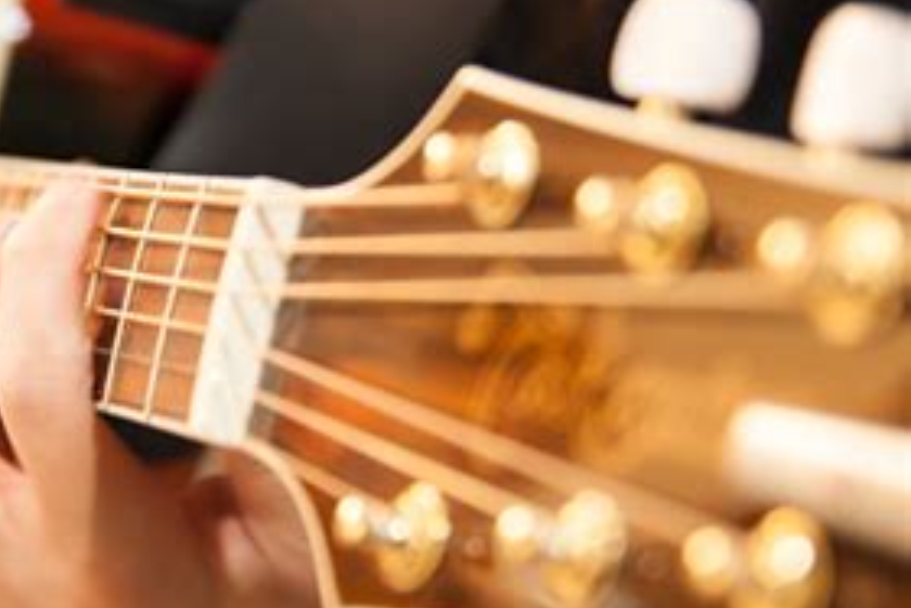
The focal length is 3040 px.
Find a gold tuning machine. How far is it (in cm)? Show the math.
Pixel: (766, 577)
Edge pixels: (684, 544), (828, 603)
Apparent size = sqrt((828 - 684)**2 + (603 - 544)**2) = 156 px
True size ~ 2.1 cm
Distance = focal length * true size / apparent size = 3040 * 2.1 / 156 = 40.9 cm
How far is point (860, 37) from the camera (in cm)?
41.5
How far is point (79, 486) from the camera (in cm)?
57.7
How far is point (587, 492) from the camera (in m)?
0.44
